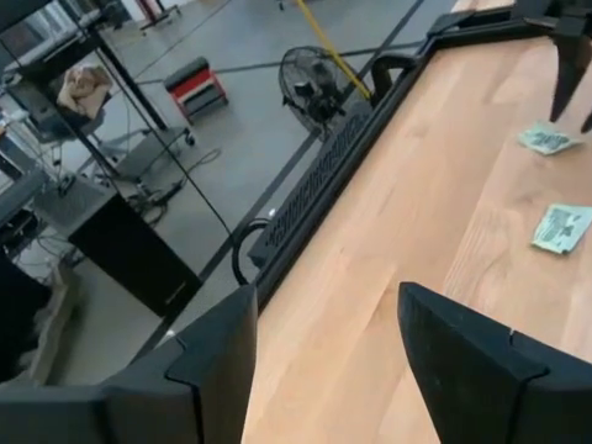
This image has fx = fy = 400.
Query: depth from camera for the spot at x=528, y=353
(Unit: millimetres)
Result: 67
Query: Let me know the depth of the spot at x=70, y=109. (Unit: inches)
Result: 90
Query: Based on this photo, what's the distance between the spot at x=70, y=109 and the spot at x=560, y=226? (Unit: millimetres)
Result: 2551
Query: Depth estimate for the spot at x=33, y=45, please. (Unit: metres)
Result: 2.16
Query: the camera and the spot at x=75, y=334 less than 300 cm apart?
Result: Yes
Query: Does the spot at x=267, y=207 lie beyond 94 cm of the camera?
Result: Yes
